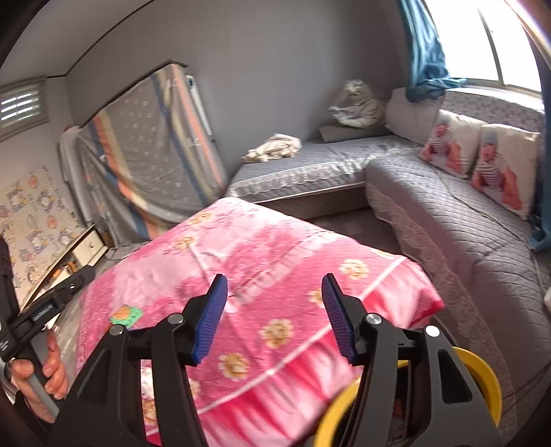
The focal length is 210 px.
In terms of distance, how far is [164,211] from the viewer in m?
1.959

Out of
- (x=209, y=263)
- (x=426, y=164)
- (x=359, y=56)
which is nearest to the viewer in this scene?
(x=209, y=263)

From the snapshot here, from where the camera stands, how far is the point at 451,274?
48.1cm

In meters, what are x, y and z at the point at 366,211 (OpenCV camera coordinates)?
(0.648, -0.087, 1.418)

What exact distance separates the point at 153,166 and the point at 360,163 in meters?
1.794

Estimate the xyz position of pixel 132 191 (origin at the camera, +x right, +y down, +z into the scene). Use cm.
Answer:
(-152.1, -33.9, 184.6)

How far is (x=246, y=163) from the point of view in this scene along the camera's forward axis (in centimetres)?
184.0

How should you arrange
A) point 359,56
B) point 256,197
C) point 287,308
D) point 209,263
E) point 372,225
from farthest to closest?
1. point 359,56
2. point 256,197
3. point 372,225
4. point 209,263
5. point 287,308

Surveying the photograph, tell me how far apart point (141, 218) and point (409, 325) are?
95.49 inches

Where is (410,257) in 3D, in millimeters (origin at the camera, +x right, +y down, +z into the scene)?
(583, 146, 775)

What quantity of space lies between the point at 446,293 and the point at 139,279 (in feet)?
3.123

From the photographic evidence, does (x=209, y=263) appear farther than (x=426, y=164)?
No

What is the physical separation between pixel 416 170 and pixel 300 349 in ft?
3.511

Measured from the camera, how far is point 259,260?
1.464 feet

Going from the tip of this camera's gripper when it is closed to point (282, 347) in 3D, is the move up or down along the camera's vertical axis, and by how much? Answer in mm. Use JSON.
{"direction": "down", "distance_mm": 131}

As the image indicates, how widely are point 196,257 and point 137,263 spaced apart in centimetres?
25.8

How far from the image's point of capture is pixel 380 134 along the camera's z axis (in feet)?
5.723

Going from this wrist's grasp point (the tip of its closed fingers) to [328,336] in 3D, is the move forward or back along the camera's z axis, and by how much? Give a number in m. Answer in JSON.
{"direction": "forward", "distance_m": 0.124}

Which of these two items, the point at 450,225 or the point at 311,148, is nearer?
the point at 450,225

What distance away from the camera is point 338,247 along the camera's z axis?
40.6 cm

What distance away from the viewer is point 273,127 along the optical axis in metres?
2.049

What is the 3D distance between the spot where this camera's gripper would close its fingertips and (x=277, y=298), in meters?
0.225

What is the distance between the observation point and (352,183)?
4.281 ft

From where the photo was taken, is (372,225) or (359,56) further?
(359,56)

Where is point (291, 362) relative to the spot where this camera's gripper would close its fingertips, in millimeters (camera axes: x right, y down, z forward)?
(19, 143, 99)

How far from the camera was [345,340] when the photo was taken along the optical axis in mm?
72

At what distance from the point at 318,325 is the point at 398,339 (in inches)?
8.85
